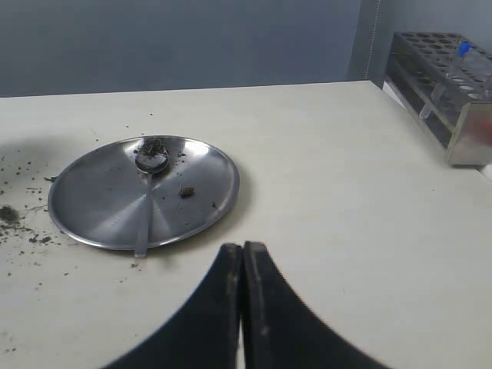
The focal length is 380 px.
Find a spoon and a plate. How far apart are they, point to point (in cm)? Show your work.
Spoon: pixel (146, 192), depth: about 43.0 cm
Plate: pixel (91, 207), depth: about 40.5 cm
Gap across the image: about 5.3 cm
Depth gap = 43.0 - 40.5 = 2.5 cm
Distance = sqrt(gap across the image^2 + depth gap^2) = sqrt(5.3^2 + 2.5^2) = 5.9 cm
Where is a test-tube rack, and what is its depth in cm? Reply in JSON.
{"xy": [445, 84], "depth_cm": 49.1}
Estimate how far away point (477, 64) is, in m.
0.53
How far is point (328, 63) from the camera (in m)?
0.97
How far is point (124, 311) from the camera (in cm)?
31.1
